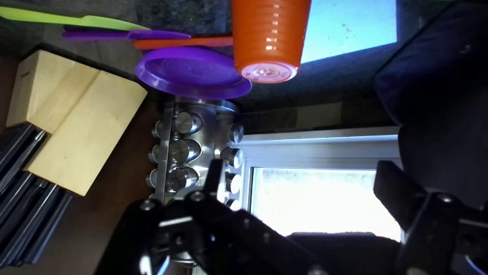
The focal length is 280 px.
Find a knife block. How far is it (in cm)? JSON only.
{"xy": [78, 101], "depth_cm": 46.1}
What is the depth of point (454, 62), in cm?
37.3
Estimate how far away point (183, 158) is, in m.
0.565
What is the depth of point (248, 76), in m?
0.261
